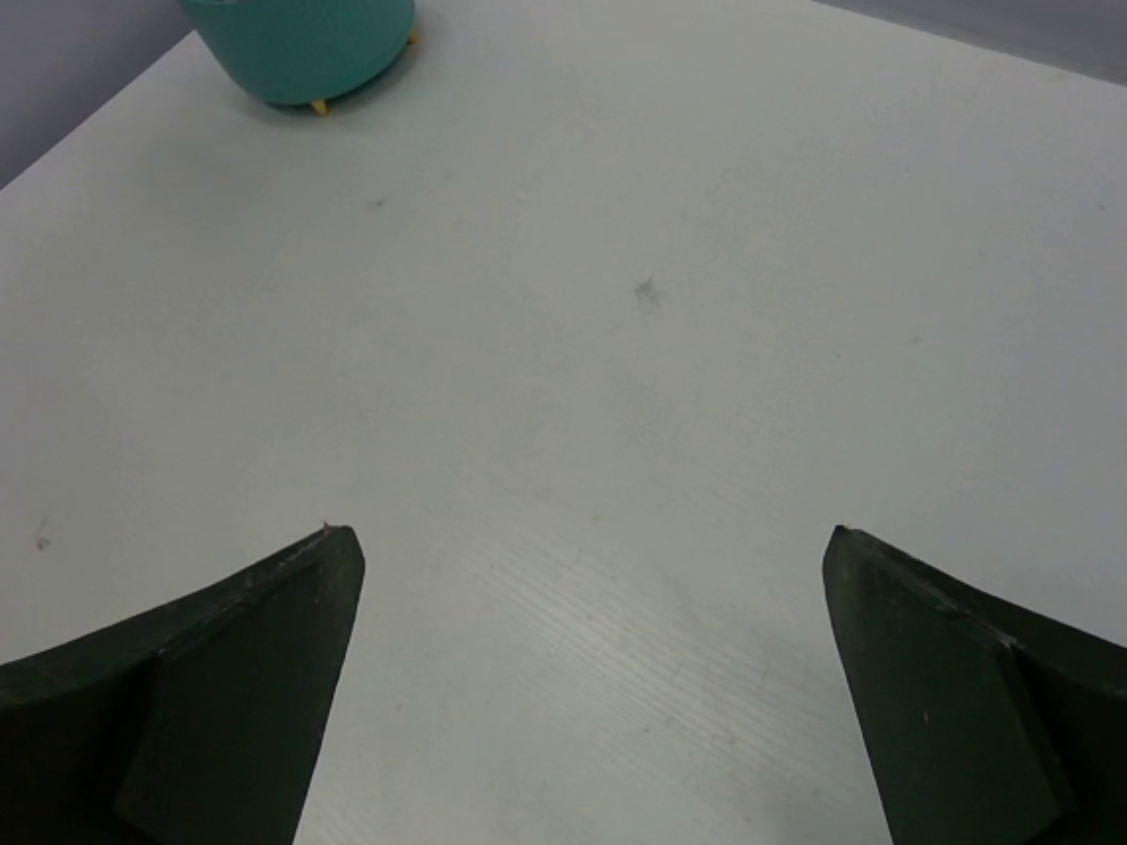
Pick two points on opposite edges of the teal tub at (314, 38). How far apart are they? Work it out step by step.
Real size: about 13.2 cm
Edge pixels: (202, 37), (409, 37)
Size in pixels = 409 - 202 = 207 px
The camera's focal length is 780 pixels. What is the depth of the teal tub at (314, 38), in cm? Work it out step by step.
Distance from the camera = focal length * real size / size in pixels = 780 * 13.2 / 207 = 49.7 cm
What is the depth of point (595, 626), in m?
0.345
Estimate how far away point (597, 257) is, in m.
0.443
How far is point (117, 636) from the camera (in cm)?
9.0
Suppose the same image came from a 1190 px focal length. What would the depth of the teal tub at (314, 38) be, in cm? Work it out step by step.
Distance from the camera = focal length * real size / size in pixels = 1190 * 13.2 / 207 = 75.9 cm
